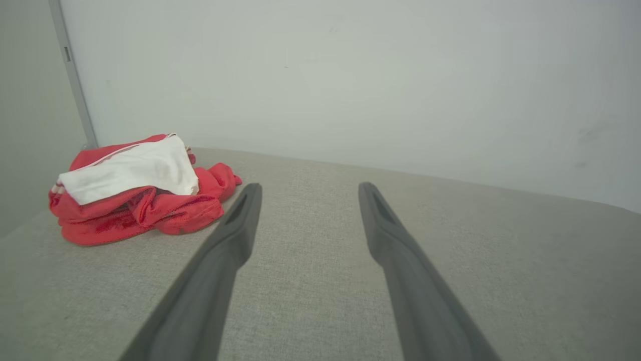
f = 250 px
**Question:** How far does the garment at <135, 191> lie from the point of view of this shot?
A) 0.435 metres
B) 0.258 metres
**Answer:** B

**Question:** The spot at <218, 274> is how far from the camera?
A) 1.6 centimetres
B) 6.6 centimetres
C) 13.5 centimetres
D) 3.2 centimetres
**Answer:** B

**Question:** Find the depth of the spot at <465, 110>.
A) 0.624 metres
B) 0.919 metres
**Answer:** A

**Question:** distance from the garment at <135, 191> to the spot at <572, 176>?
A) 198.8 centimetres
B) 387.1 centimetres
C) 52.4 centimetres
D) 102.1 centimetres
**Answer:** D

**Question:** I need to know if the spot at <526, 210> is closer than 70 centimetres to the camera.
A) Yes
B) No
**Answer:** A

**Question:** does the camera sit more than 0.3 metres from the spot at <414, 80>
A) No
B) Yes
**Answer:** B

